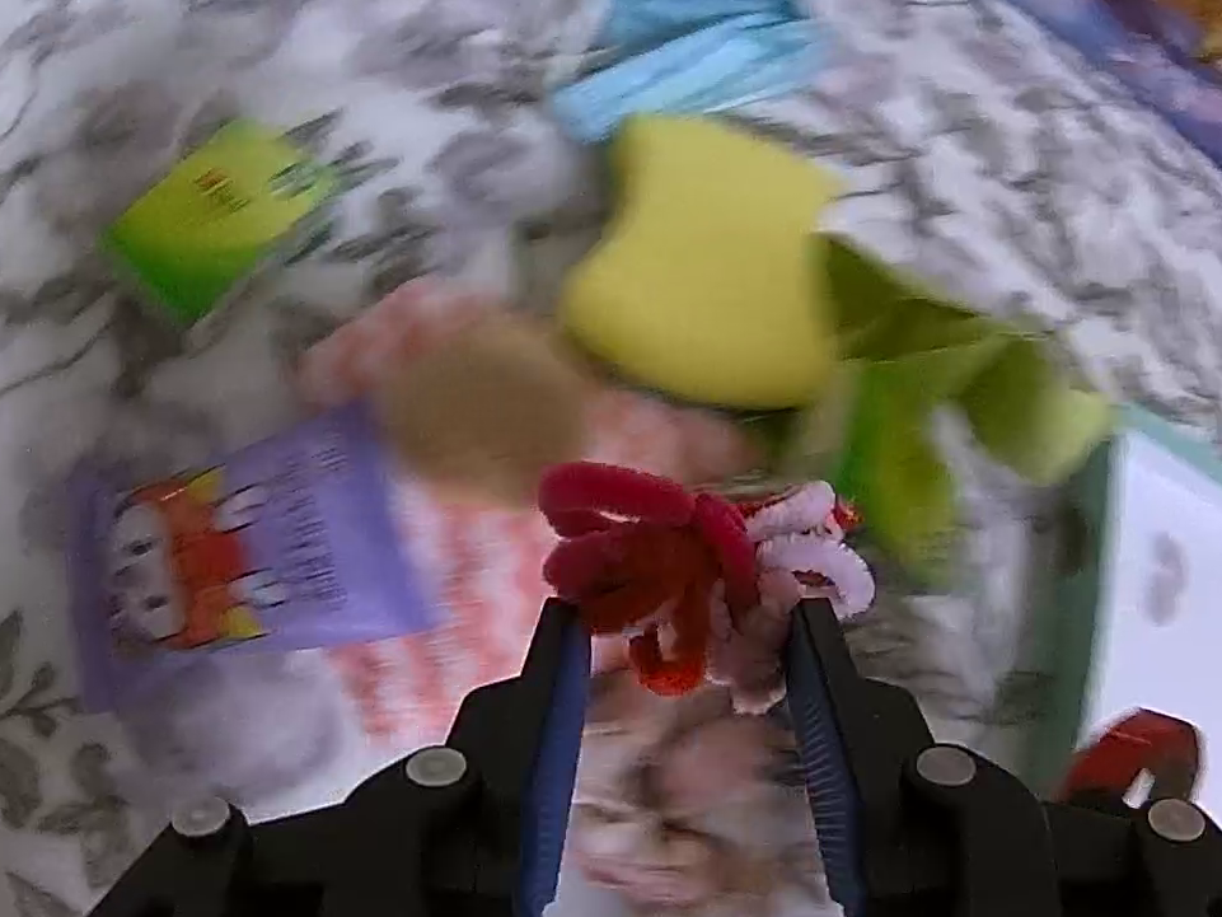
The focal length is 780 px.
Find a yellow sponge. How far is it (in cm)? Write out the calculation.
Position in the image: (700, 296)
Edge pixels: (608, 228), (825, 304)
Size in the image = sqrt((825 - 608)**2 + (304 - 228)**2) = 230 px
True size ~ 6.6 cm
Distance from the camera = focal length * true size / size in the image = 780 * 6.6 / 230 = 22.4 cm
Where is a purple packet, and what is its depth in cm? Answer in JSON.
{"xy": [276, 548], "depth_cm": 17.0}
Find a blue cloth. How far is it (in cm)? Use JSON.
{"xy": [679, 43], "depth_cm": 23.1}
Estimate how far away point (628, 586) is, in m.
0.12
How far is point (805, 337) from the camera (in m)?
0.22
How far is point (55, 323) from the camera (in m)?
0.18
